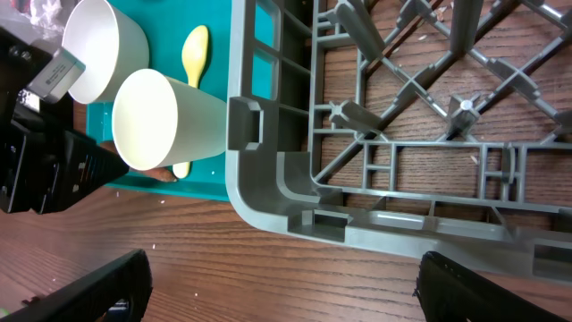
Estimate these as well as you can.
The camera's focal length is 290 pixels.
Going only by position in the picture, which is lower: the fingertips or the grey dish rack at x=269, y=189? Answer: The fingertips
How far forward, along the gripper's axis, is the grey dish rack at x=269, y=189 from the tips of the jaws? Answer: 8.6 centimetres
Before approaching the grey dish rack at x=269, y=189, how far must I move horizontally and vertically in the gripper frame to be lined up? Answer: Left: 0.9 centimetres, down: 2.1 centimetres
